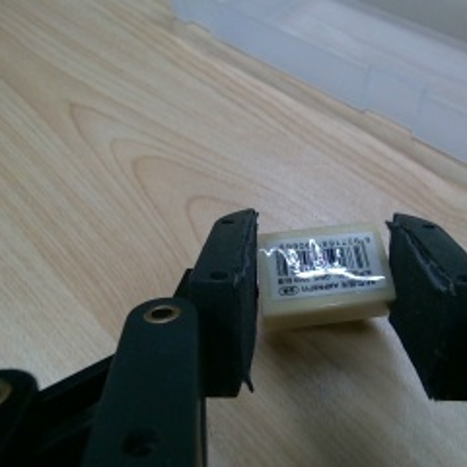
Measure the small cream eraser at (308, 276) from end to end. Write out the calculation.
Real size: about 2.8 cm
Endpoints: (259, 283), (387, 267)
Size in the image = sqrt((387 - 259)^2 + (283 - 267)^2) = 129 px
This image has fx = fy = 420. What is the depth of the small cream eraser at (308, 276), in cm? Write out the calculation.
Distance from the camera = focal length * real size / size in the image = 420 * 2.8 / 129 = 9.1 cm
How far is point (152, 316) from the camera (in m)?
0.07
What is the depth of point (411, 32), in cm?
19.7
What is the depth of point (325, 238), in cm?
9.7
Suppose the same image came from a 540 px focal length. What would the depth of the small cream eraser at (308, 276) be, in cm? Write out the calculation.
Distance from the camera = focal length * real size / size in the image = 540 * 2.8 / 129 = 11.7 cm
